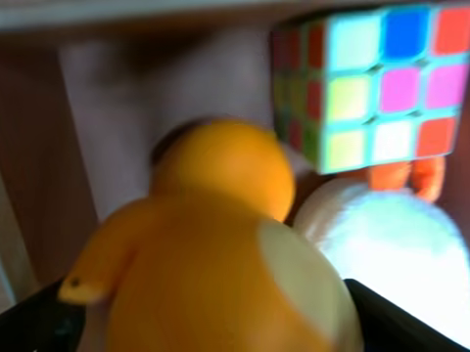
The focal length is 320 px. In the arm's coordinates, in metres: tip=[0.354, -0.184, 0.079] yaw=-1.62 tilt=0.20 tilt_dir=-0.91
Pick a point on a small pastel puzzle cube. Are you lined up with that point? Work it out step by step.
Small pastel puzzle cube: pixel (371, 65)
Where the gripper would land: (188, 187)
Offset right in the image: about 0.063 m
Offset up in the image: about 0.064 m
Image right, in the arm's axes = (cos(yaw), sin(yaw)) = (cos(-1.62), sin(-1.62)) = (-0.049, -0.999)
Image up, in the arm's axes = (-sin(yaw), cos(yaw)) = (0.999, -0.049)
Move = offset right * image right + offset up * image up = 0.063 * (-0.049, -0.999) + 0.064 * (0.999, -0.049) = (0.061, -0.066) m
Goal = tip + move = (0.354, -0.184) + (0.061, -0.066) = (0.415, -0.250) m
Distance to move = sqrt(0.061^2 + (-0.066)^2) = 0.090 m
Lined up (within 0.02 m)? 0.090 >= 0.02, so no
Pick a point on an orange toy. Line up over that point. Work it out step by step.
Orange toy: pixel (218, 284)
Where the gripper would land: (188, 187)
Offset right in the image: about -0.001 m
Offset up in the image: about 0.021 m, after correcting for the viewing angle (in raw pixels, the point is below the landing spot)
Image right, in the arm's axes = (cos(yaw), sin(yaw)) = (cos(-1.62), sin(-1.62)) = (-0.049, -0.999)
Image up, in the arm's axes = (-sin(yaw), cos(yaw)) = (0.999, -0.049)
Move = offset right * image right + offset up * image up = -0.001 * (-0.049, -0.999) + 0.021 * (0.999, -0.049) = (0.021, 0.000) m
Goal = tip + move = (0.354, -0.184) + (0.021, 0.000) = (0.375, -0.184) m
Distance to move = sqrt(0.021^2 + 0.000^2) = 0.021 m
Lined up to begin with (within 0.02 m)? 0.021 >= 0.02, so no
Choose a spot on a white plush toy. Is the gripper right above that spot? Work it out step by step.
White plush toy: pixel (384, 235)
Where the gripper would land: (188, 187)
Offset right in the image: about 0.077 m
Offset up in the image: about -0.003 m
Image right, in the arm's axes = (cos(yaw), sin(yaw)) = (cos(-1.62), sin(-1.62)) = (-0.049, -0.999)
Image up, in the arm's axes = (-sin(yaw), cos(yaw)) = (0.999, -0.049)
Move = offset right * image right + offset up * image up = 0.077 * (-0.049, -0.999) + (-0.003) * (0.999, -0.049) = (-0.007, -0.077) m
Goal = tip + move = (0.354, -0.184) + (-0.007, -0.077) = (0.347, -0.261) m
Distance to move = sqrt((-0.007)^2 + (-0.077)^2) = 0.077 m
Lined up (within 0.02 m)? 0.077 >= 0.02, so no
